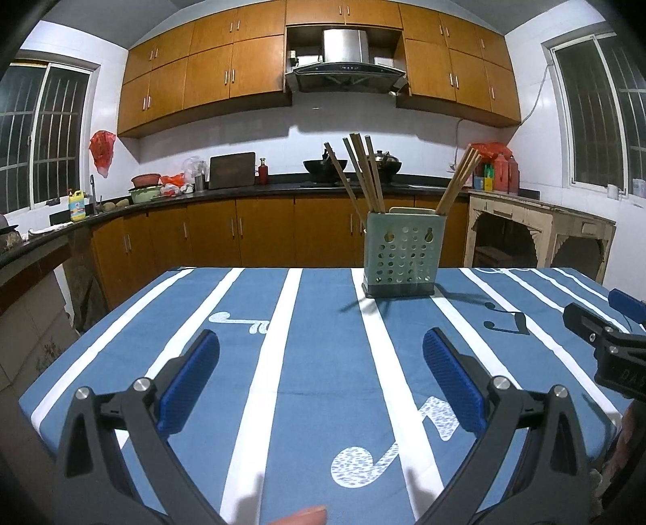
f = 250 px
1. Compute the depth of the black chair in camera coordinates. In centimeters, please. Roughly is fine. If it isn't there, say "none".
none
